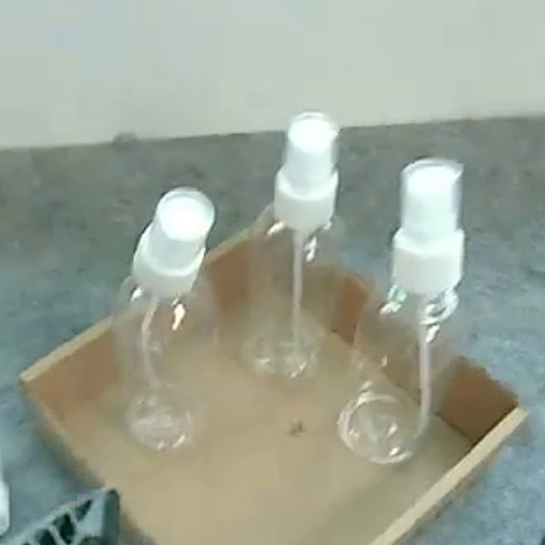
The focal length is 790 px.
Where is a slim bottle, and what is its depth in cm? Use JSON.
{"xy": [296, 238], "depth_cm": 31.2}
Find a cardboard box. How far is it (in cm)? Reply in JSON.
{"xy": [264, 517], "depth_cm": 34.3}
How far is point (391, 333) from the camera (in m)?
0.302
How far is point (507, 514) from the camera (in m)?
0.343
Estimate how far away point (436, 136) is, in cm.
48.4
